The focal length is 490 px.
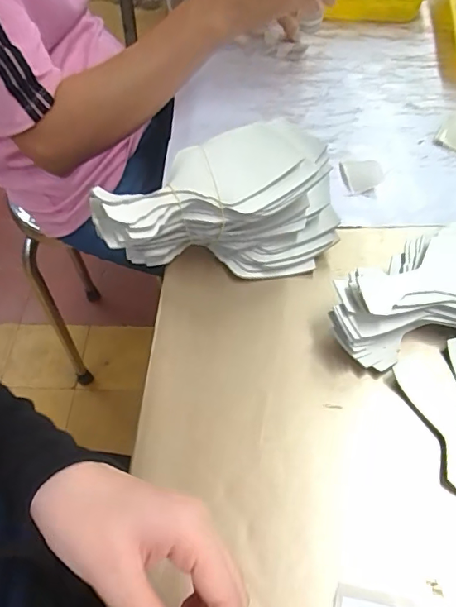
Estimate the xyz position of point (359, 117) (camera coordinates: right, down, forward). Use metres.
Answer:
(0.155, -0.211, 0.611)

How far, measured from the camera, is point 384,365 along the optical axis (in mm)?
408

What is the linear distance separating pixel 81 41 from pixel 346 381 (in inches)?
24.03

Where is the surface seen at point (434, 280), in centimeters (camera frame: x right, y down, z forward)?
(17.5, -1.7, 41.7)

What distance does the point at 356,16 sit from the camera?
711 mm

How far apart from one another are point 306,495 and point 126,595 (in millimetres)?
185

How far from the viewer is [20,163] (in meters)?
0.72

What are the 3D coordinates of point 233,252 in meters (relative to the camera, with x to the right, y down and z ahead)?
(0.006, -0.045, 0.484)

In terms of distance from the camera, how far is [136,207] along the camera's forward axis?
462mm

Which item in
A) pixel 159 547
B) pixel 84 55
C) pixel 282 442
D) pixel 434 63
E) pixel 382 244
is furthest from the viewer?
pixel 84 55

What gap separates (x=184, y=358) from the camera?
43.6cm

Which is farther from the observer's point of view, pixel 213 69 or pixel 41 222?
pixel 41 222

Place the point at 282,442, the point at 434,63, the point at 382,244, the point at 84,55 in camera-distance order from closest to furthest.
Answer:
the point at 282,442, the point at 382,244, the point at 434,63, the point at 84,55

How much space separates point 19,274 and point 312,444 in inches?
52.09

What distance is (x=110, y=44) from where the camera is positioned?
775 mm

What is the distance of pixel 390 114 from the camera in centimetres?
60.4

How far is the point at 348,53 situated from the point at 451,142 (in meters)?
0.20

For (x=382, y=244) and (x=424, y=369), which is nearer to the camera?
(x=424, y=369)

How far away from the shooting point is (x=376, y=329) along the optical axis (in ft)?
1.33

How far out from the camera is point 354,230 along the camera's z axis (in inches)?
20.05

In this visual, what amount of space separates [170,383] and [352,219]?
0.843 feet

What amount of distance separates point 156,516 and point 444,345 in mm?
302

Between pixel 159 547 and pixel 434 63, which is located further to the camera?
pixel 434 63
